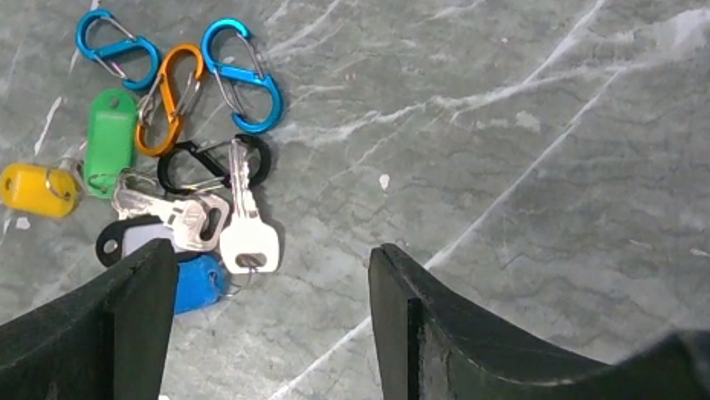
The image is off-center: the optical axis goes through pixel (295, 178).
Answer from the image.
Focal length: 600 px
Could you estimate the x, y, z coordinates of the silver key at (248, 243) relative to the camera? I'd like them in cm, and the axes are x right, y down, z forward. (-1.9, 2.6, 23.9)
